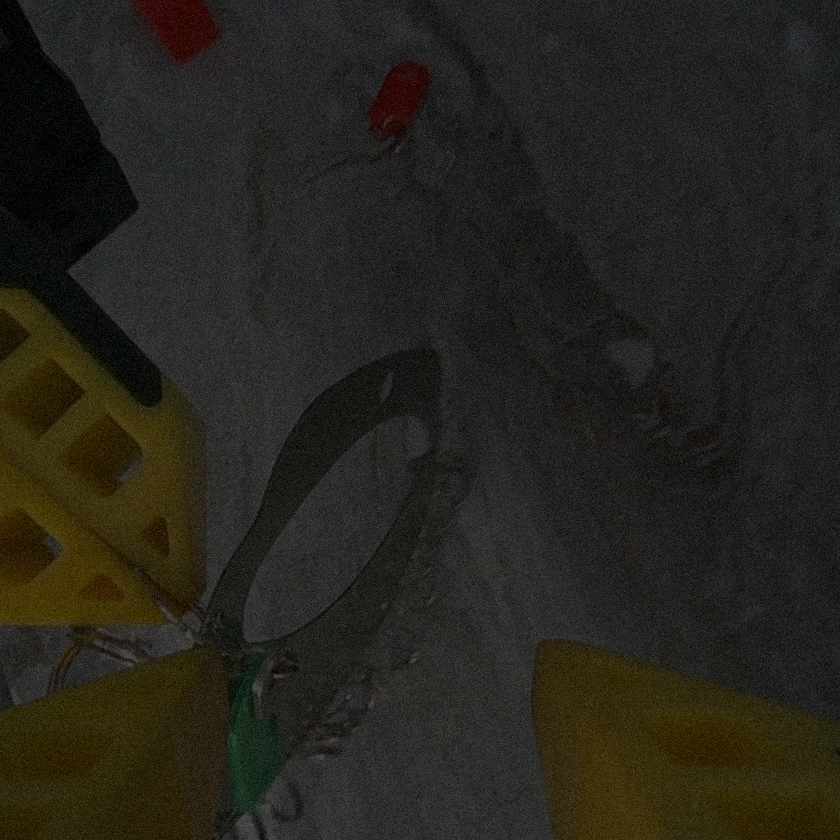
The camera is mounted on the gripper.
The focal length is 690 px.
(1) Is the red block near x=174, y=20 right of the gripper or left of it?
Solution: Left, no doubt.
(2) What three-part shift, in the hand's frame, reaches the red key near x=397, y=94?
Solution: The red key near x=397, y=94 is 1.3 cm to the right, 7.2 cm up and 31.4 cm forward.
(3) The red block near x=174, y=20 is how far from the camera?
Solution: I'd say 37.5 cm.
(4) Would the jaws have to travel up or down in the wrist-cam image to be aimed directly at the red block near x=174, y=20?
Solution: Camera frame says up.
